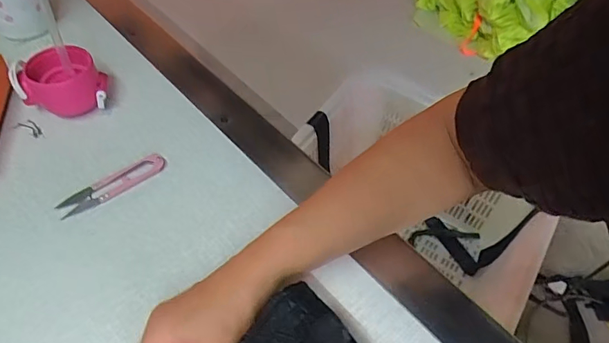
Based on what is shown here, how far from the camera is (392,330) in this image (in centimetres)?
36.5

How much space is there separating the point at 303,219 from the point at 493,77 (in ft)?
0.531

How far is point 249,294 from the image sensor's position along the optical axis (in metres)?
0.308

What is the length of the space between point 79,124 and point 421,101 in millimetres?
1039

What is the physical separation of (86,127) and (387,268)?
348 millimetres

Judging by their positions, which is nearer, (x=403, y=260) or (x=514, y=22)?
(x=403, y=260)

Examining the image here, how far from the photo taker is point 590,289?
1.246m

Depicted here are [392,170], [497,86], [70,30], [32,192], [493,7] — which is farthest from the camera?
[493,7]

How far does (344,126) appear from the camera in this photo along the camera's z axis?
1219 millimetres

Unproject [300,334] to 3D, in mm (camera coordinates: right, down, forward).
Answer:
(-2, 102, 283)

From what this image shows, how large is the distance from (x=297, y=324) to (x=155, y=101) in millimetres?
326

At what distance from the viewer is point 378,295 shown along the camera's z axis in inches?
15.07

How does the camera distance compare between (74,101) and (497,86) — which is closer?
(497,86)

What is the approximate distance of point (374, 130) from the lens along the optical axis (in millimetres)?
1286

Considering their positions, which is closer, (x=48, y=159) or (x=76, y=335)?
(x=76, y=335)

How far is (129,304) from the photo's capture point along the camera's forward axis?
1.211 ft

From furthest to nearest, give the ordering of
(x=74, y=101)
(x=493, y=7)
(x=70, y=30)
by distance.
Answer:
(x=493, y=7), (x=70, y=30), (x=74, y=101)

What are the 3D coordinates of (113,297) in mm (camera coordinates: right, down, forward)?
(-156, 103, 372)

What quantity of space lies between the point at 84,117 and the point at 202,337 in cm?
30.7

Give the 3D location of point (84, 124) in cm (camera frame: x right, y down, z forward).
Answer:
(-23.5, -5.0, 48.7)

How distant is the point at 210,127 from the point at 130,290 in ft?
0.616

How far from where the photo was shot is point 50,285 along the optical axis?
1.226 feet

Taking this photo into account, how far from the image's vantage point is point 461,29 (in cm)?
207.7
